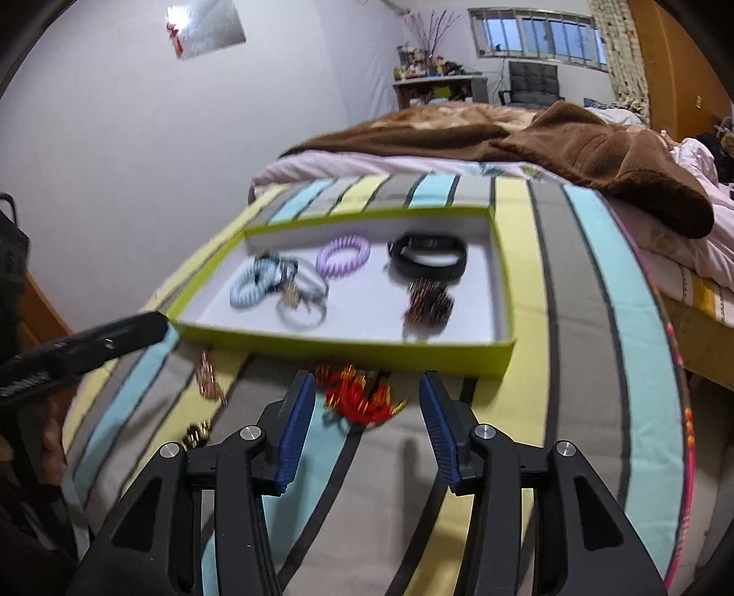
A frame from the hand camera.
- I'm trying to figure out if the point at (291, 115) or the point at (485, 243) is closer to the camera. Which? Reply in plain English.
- The point at (485, 243) is nearer the lens.
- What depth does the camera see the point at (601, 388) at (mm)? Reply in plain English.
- Close to 117 mm.
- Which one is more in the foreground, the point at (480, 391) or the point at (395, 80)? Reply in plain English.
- The point at (480, 391) is nearer the lens.
